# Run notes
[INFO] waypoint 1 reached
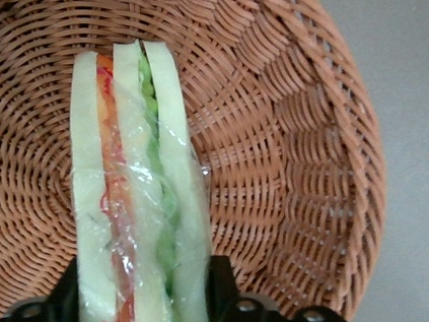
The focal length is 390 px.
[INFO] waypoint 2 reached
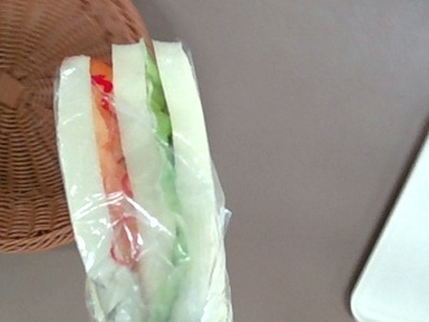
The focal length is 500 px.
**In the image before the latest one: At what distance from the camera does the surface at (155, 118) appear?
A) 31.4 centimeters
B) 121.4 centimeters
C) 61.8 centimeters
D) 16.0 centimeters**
D

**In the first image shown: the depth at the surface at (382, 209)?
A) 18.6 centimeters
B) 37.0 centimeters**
A

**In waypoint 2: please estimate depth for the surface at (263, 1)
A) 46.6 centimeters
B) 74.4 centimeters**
A

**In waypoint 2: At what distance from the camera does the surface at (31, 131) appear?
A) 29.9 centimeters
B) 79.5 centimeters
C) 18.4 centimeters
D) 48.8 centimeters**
D

